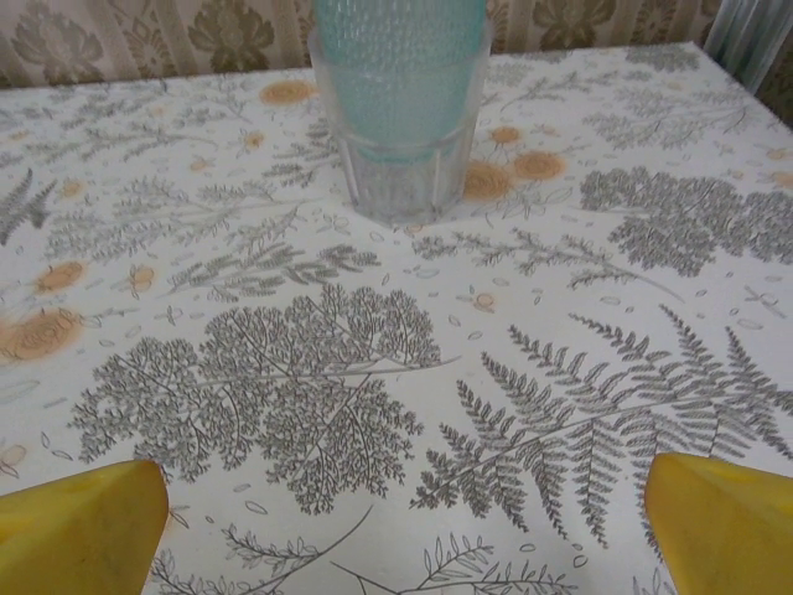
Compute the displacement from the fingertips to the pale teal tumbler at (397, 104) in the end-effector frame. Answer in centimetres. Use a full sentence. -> The fingertips will meet the pale teal tumbler at (397, 104) after a gripper-frame move of 0.1 cm left, 5.9 cm up and 15.4 cm forward.
